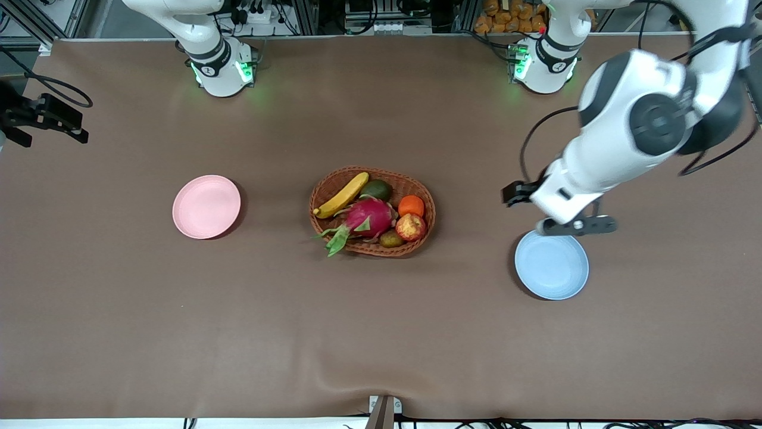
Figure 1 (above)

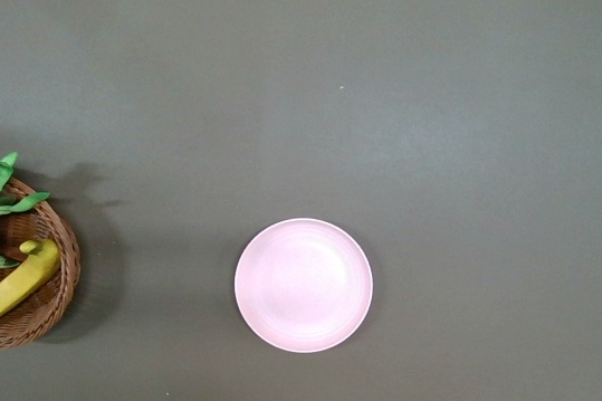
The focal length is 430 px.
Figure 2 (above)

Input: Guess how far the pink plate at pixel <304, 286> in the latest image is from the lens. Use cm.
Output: 63.5
